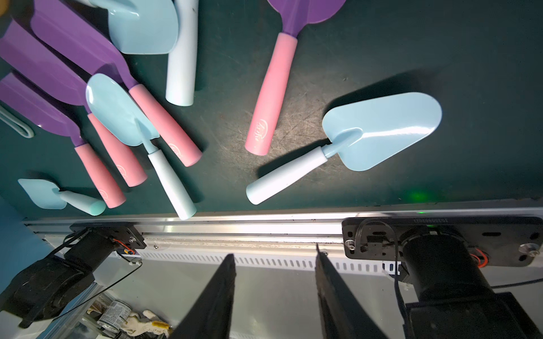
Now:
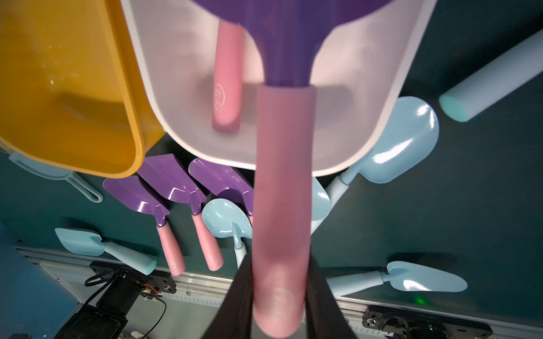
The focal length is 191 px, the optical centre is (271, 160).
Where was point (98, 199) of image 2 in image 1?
[28, 134]
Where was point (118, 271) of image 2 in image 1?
[89, 227]
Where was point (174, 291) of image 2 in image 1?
[143, 245]
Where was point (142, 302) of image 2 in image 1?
[132, 271]
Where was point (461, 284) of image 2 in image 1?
[435, 109]
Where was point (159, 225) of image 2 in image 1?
[76, 146]
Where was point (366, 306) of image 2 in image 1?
[341, 222]
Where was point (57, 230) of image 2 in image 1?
[20, 181]
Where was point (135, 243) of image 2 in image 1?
[87, 189]
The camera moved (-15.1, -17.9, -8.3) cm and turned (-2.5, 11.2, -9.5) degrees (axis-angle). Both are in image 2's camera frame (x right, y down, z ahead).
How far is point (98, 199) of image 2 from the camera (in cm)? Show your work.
Match in image 1: (28, 134)
Lens distortion: small
Without the rotation = (28, 134) rotated by (2.5, -11.2, 9.5) degrees = (-97, 56)
Disparity in x = -97 − 98 = -195 px
Pixels from centre = -97 − 271 = -368 px
Depth = (focal length × move right − pixels from centre × move ahead) / disparity = (191 × (-15.1) − (-368) × (-8.3)) / (-195) = (-2884.1 − 3054.4) / (-195) = -5938.5 / (-195) = 30.5 cm
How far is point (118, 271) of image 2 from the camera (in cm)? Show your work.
Match in image 1: (89, 227)
Lens distortion: small, but non-square pixels can throw off triangulation
Estimated depth ≈ 41.7 cm
